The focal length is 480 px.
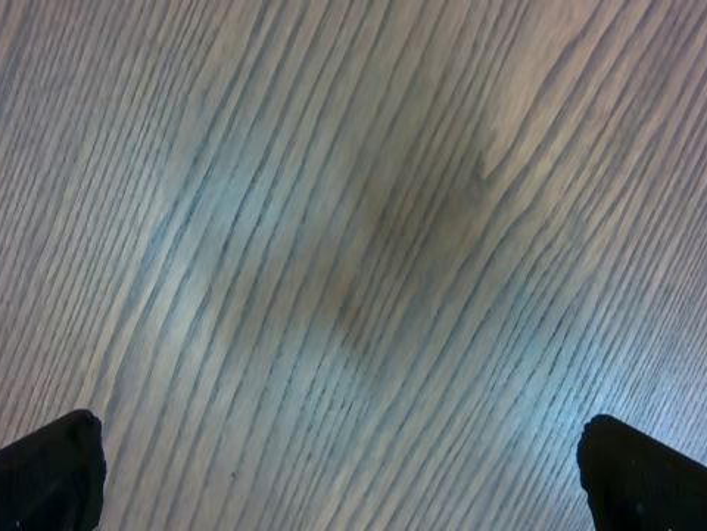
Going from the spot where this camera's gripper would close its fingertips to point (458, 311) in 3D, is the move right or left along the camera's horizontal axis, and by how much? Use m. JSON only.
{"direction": "right", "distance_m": 0.048}

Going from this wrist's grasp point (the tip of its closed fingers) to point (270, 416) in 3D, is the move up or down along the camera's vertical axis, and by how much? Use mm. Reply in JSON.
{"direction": "down", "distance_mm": 35}

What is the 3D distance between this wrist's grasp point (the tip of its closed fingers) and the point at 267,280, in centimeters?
12.8

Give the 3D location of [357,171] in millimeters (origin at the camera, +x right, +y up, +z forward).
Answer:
(2, 41, 209)

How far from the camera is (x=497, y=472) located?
22.8cm

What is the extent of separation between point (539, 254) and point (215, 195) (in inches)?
5.78

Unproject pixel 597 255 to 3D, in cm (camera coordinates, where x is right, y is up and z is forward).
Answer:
(11.1, 0.4, 21.7)

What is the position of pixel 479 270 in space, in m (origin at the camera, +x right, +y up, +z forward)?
(0.057, -0.002, 0.216)

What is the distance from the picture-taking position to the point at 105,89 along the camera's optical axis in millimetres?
202

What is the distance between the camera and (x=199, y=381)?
0.218 metres

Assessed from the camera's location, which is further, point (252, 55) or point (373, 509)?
point (373, 509)

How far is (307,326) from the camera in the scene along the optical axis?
0.217 m

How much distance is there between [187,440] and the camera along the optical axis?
22.1 centimetres

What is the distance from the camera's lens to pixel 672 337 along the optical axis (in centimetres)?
22.3

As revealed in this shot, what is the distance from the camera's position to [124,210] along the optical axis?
20.8cm

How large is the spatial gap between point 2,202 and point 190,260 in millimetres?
85

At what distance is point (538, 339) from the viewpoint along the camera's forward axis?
221 millimetres

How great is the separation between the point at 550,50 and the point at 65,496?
22.6 cm

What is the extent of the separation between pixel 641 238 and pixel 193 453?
0.751 ft

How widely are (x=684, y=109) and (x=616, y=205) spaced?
0.167 ft

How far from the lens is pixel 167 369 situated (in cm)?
21.7

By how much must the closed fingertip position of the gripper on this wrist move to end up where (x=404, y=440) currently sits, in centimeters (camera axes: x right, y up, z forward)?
(2.4, -4.8, 13.0)

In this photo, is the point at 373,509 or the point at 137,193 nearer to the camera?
the point at 137,193

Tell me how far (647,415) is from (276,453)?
0.177m
